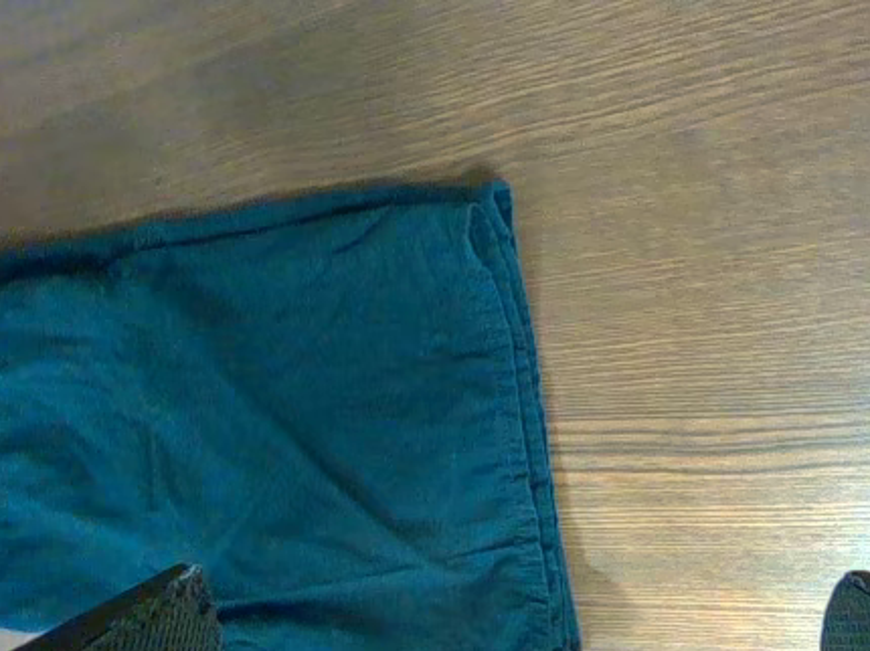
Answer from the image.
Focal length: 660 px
Please estimate the fingertips' distance from the navy cloth at pixel (223, 391). Tell me briefly.
=> About 37.1 cm straight-line.
